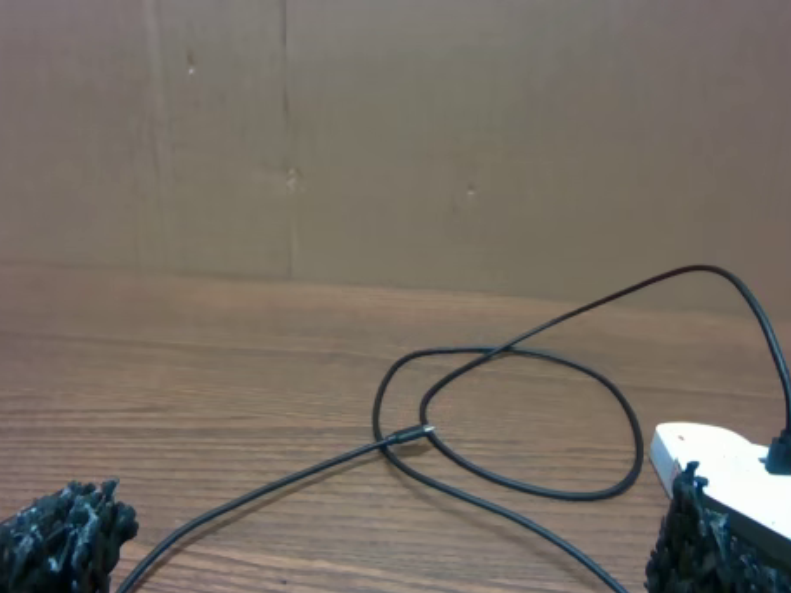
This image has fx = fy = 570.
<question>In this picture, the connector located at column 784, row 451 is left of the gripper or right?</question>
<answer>right</answer>
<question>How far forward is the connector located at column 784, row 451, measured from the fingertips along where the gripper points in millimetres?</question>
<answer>158 mm</answer>
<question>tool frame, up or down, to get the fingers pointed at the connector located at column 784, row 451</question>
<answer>down</answer>
